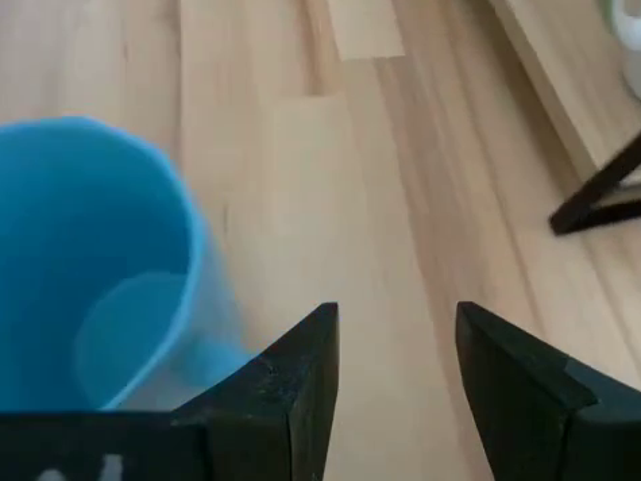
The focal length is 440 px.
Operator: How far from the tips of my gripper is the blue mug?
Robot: 15.2 centimetres
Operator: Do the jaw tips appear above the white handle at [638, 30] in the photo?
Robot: no
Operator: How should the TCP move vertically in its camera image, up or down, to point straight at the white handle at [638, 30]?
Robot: up
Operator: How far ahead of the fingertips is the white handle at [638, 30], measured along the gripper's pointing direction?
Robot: 10.2 centimetres
